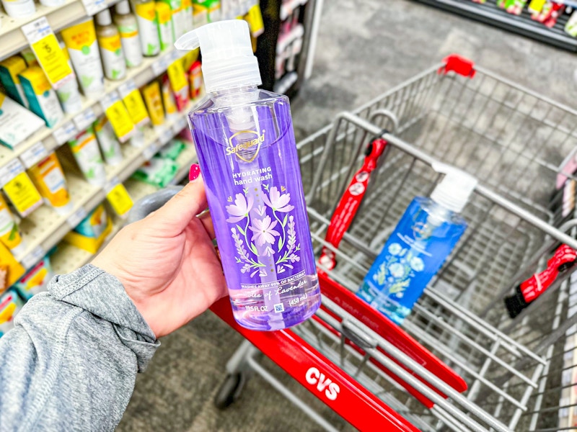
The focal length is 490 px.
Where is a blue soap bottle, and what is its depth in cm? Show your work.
Position in the image: (417, 246)
Endpoints: (379, 309), (464, 173)
Size in pixels = sqrt((464 - 379)**2 + (309 - 173)**2) = 160 px
Actual size ~ 18.0 cm
Distance = focal length * actual size / size in pixels = 490 * 18.0 / 160 = 55.1 cm
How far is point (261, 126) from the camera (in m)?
0.418
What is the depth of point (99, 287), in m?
0.414
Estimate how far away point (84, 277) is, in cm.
41.3
